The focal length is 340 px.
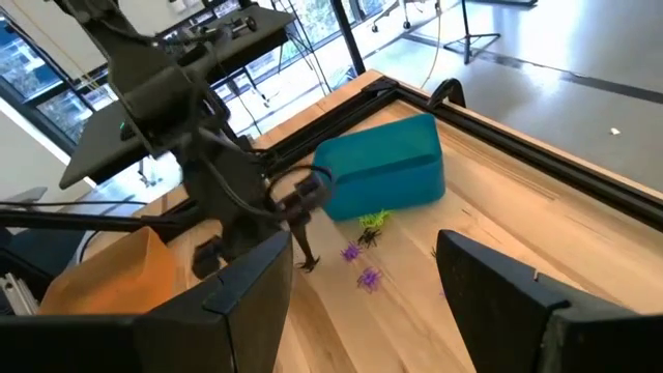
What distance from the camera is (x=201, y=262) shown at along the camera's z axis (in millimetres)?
381

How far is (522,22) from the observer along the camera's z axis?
2.50 m

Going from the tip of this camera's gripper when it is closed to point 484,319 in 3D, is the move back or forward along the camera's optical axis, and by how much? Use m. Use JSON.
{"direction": "back", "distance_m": 0.031}

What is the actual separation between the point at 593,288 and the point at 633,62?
2.10m

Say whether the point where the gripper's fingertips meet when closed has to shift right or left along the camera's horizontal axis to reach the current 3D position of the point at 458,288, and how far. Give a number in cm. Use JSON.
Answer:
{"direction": "right", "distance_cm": 2.2}

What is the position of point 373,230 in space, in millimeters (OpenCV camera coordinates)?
(48, 60, 456)

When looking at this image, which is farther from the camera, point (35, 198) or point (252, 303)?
point (35, 198)

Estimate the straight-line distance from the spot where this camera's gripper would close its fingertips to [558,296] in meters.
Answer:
0.06

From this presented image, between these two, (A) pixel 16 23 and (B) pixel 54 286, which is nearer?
(B) pixel 54 286

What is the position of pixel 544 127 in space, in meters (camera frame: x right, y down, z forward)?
(1.025, -0.289, 1.660)

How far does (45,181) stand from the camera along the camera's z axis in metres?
2.83

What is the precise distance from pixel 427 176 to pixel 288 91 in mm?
2940

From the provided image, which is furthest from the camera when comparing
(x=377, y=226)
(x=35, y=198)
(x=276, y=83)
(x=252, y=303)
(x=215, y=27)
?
(x=276, y=83)

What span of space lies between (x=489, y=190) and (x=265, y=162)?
0.41 metres

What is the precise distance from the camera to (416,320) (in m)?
0.35

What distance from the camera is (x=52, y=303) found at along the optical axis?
519 mm

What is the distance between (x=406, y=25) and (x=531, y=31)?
1.18 metres

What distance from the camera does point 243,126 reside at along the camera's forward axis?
9.716 feet

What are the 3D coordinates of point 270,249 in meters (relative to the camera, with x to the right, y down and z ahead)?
(-0.018, 0.017, 0.089)

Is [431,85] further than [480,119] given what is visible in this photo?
Yes

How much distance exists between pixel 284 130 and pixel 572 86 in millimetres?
1781

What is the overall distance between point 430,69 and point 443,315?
7.997 ft

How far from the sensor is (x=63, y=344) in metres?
0.04

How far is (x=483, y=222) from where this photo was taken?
1.322 feet

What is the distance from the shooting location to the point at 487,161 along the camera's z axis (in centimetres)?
47.0

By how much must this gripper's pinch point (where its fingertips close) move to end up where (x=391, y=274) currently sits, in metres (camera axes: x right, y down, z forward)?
(0.052, 0.086, 0.290)

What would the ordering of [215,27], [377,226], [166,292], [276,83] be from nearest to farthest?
1. [377,226]
2. [166,292]
3. [215,27]
4. [276,83]
